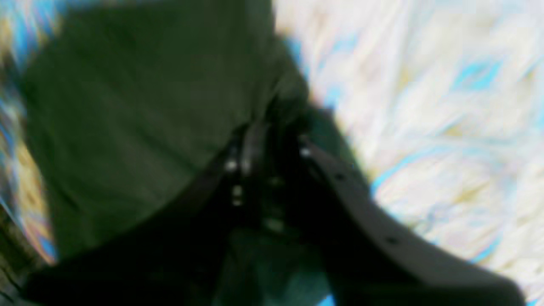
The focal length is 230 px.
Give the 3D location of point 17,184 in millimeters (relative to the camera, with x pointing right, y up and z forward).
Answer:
(-211, -26, 189)

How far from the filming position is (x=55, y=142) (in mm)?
159

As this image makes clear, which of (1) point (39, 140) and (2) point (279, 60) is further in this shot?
(1) point (39, 140)

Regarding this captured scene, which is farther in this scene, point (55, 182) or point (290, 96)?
point (55, 182)

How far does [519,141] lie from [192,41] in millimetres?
205

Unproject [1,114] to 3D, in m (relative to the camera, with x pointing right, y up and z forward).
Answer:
(-0.209, 0.030, 0.176)

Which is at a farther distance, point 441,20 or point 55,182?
point 55,182

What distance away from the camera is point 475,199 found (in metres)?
0.146

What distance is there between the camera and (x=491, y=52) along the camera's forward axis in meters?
0.131

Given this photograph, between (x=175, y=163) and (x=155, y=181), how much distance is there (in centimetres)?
2.1

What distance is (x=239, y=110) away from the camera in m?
0.143

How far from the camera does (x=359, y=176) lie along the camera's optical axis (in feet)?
0.497

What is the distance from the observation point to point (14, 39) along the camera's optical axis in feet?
0.532

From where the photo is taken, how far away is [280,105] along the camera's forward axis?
0.136 metres

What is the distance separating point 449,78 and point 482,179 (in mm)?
67

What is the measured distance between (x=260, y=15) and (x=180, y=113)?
7.7cm

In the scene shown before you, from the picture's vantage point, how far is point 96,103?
0.154 meters

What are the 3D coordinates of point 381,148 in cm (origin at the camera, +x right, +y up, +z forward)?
(6.8, 0.3, 14.6)

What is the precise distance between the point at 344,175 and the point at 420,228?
109mm

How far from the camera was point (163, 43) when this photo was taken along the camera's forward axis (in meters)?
0.140
